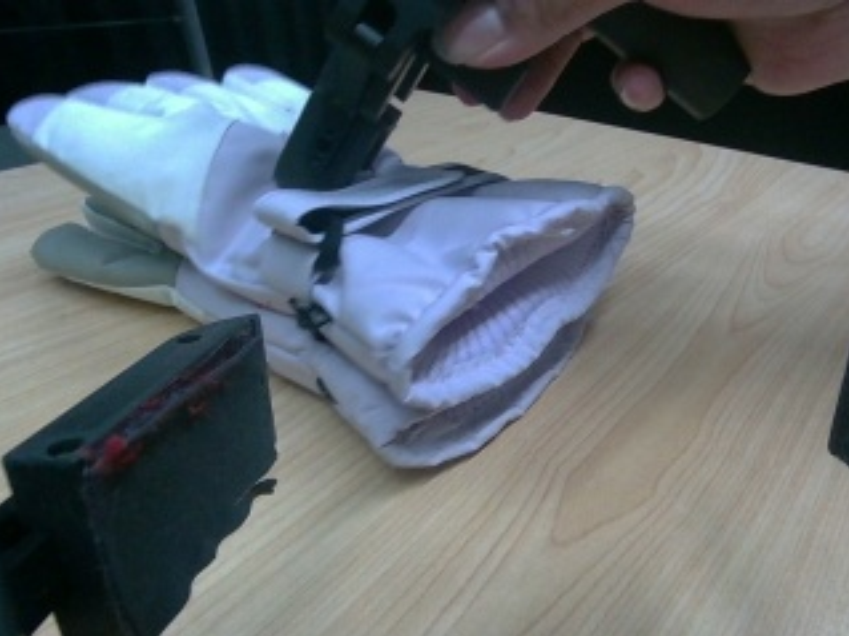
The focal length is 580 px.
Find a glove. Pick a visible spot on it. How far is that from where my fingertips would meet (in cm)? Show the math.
Where the fingertips would meet: at (547, 358), depth: about 11.4 cm
Glove: at (440, 267), depth: about 17.0 cm
Ahead = object depth - fingertip depth = 17.0 - 11.4 = 5.6 cm
Right of the fingertips: about -2.7 cm
Down from the fingertips: about -2.3 cm
Distance = sqrt(ahead^2 + right^2 + down^2) = sqrt(5.6^2 + (-2.7)^2 + (-2.3)^2) = 6.6 cm
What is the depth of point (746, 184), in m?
0.372
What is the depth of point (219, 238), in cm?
20.2
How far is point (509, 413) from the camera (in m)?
0.188
